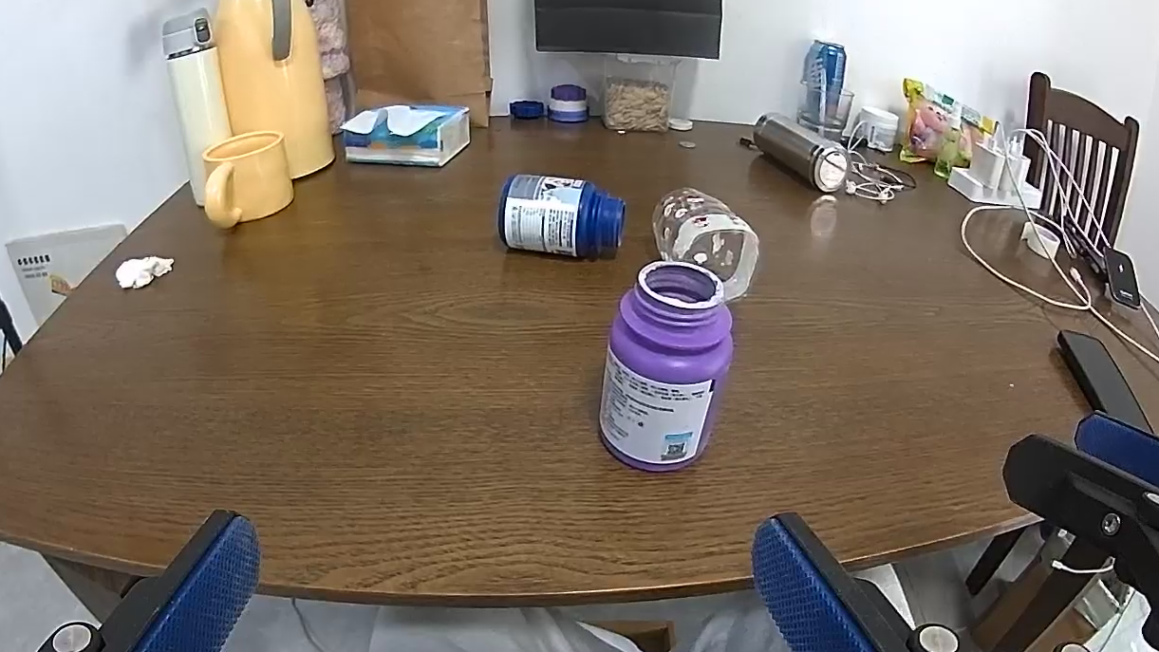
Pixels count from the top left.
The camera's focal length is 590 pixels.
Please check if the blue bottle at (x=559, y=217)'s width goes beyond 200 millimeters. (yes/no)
No
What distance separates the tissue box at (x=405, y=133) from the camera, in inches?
Around 24.7 inches.
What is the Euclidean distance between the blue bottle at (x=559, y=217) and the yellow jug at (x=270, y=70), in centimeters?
I'd say 39.5 centimeters.
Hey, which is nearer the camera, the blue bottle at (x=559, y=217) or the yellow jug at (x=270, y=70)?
The blue bottle is in front.
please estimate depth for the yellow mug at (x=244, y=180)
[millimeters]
The yellow mug at (x=244, y=180) sits about 548 millimeters away.
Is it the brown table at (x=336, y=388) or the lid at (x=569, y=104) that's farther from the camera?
The lid is farther.
